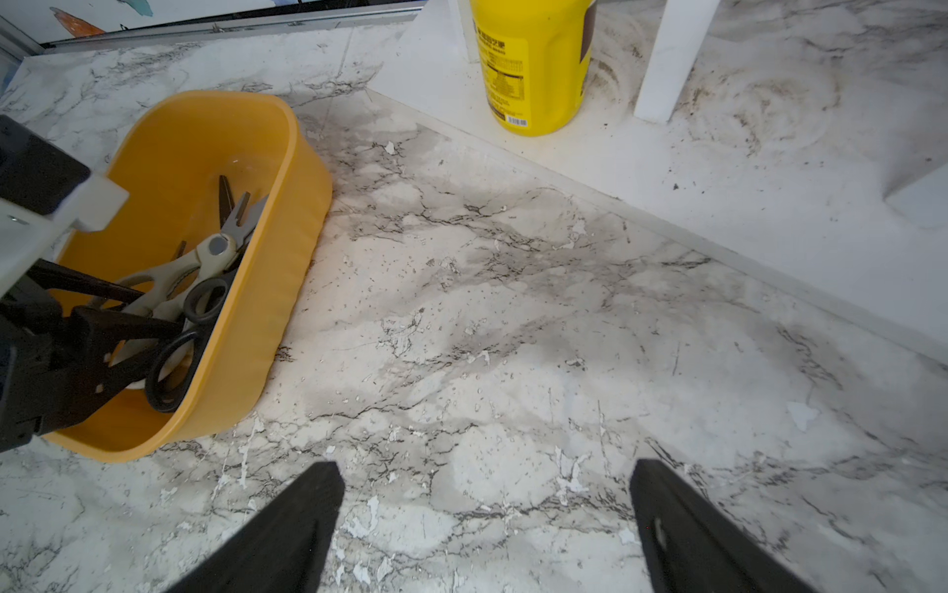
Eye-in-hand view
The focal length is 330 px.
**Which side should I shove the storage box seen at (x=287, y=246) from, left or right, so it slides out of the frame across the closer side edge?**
right

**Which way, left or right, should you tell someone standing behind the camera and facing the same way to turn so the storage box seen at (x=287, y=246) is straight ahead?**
left

